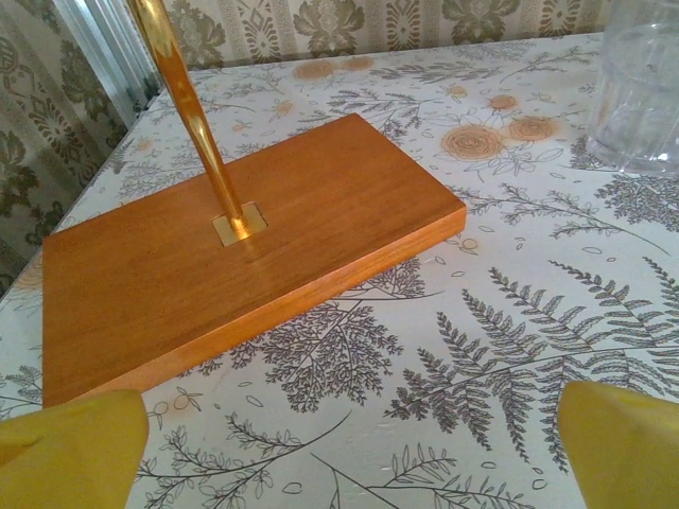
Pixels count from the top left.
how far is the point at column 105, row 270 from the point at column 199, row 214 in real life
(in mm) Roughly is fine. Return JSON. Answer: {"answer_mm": 57}
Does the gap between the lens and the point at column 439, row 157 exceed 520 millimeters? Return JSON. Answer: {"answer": false}
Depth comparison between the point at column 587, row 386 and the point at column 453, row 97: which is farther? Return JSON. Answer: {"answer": "point at column 453, row 97"}
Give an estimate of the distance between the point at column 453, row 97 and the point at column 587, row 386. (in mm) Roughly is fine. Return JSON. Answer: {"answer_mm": 280}
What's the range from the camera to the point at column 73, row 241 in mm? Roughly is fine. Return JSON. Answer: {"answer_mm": 237}
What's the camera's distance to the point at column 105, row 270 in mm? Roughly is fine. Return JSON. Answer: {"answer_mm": 217}
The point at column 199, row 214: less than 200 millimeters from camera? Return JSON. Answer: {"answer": false}
